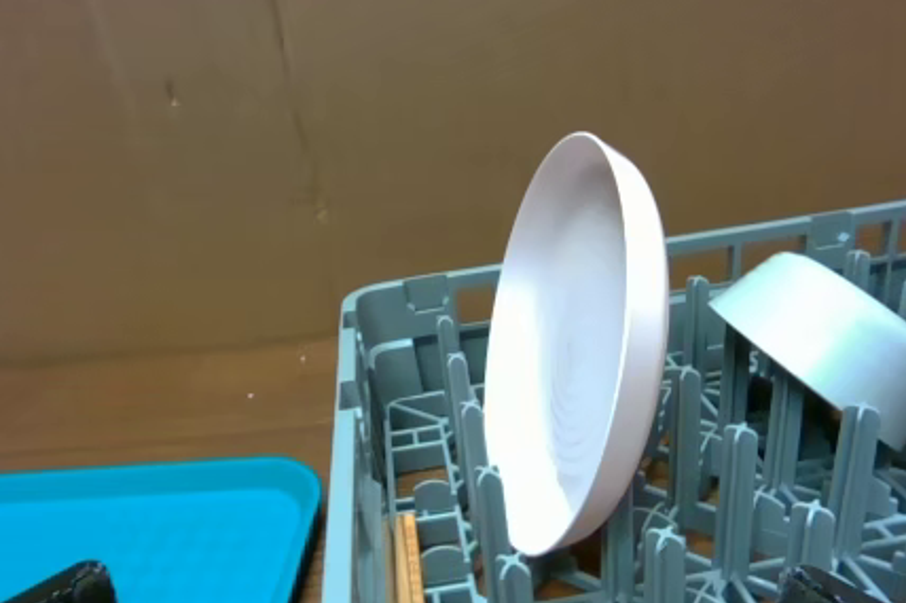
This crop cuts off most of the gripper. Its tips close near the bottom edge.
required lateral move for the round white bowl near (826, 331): right
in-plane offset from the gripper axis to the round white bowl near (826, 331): 173 millimetres right, 51 millimetres down
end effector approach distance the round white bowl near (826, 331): 215 millimetres
